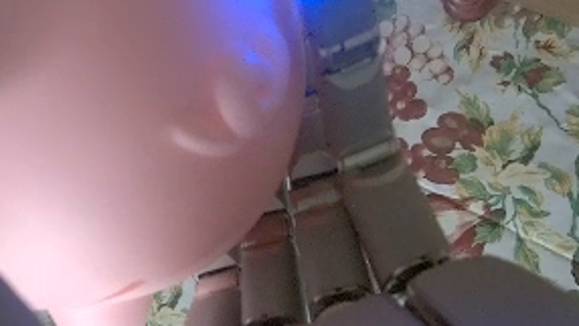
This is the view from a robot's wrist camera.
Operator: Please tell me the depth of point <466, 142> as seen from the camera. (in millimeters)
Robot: Somewhere near 497 mm.
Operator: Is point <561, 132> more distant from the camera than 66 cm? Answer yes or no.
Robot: No.
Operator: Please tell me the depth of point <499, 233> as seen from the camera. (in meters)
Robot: Around 0.485 m.
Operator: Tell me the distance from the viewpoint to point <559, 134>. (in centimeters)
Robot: It's 48.7 cm away.
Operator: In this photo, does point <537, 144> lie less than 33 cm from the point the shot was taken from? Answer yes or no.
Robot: No.
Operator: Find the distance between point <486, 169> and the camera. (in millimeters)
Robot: The camera is 492 mm from point <486, 169>.
